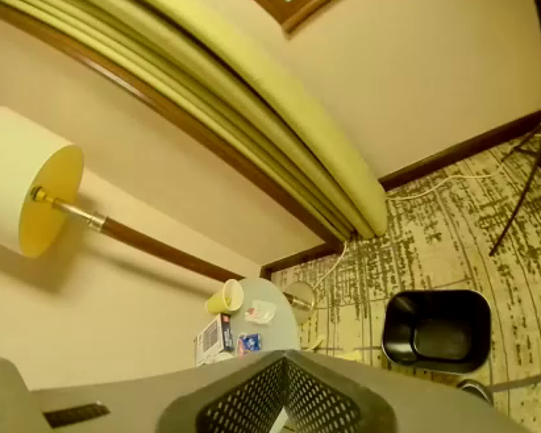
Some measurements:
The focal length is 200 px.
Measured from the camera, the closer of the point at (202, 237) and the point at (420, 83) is the point at (420, 83).
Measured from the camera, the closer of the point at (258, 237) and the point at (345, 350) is the point at (345, 350).
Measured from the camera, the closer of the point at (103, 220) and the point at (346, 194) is the point at (103, 220).
